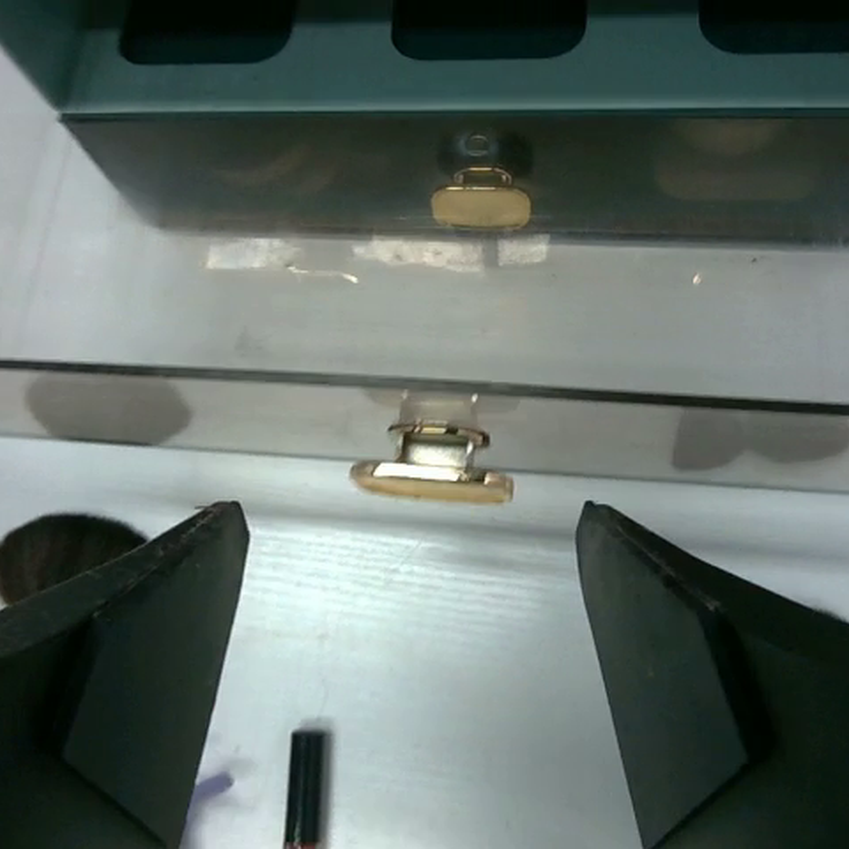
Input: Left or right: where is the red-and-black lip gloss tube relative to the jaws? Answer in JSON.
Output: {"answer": "left"}
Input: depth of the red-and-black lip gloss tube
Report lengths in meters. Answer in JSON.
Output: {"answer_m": 0.261}
